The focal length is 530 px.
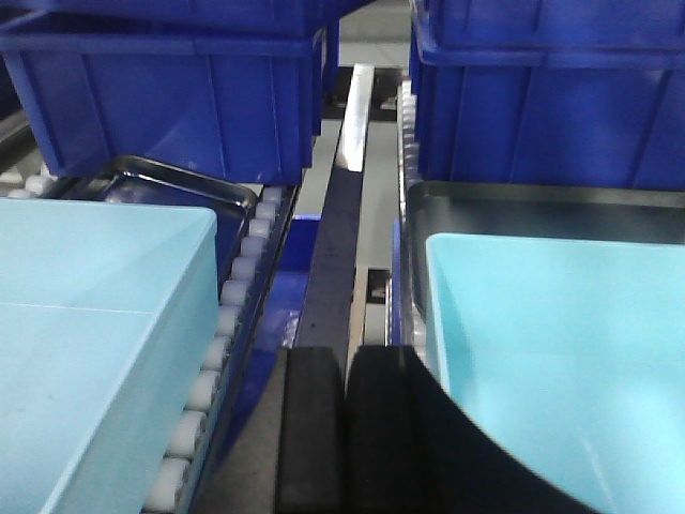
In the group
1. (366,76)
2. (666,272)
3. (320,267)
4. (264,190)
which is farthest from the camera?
(366,76)

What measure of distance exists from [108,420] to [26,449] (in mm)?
127

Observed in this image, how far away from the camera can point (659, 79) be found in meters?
0.522

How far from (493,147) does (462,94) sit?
71mm

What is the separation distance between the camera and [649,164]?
0.572m

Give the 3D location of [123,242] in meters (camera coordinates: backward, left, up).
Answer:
(-0.404, 0.165, -0.002)

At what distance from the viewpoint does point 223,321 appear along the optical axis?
444 mm

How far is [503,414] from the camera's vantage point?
370 mm

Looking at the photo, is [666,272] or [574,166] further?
[574,166]

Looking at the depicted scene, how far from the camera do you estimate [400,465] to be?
0.265 feet

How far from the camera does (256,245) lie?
0.543 m

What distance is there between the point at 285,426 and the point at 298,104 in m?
0.515

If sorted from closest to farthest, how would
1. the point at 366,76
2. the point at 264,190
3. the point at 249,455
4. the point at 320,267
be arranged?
the point at 249,455 → the point at 320,267 → the point at 264,190 → the point at 366,76

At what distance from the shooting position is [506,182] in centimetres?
59.8

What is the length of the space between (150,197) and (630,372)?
50.6 centimetres

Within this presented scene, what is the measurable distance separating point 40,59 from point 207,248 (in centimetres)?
35.6

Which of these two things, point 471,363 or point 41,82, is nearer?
point 471,363

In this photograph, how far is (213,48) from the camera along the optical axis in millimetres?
540

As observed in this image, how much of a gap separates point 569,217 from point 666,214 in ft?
0.332

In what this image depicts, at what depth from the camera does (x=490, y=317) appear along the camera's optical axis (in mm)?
395

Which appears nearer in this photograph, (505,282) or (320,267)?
(505,282)

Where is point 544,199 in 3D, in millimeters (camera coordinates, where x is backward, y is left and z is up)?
(-584, -222, 44)

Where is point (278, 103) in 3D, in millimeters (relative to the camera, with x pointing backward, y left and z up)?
(-572, 68, 147)
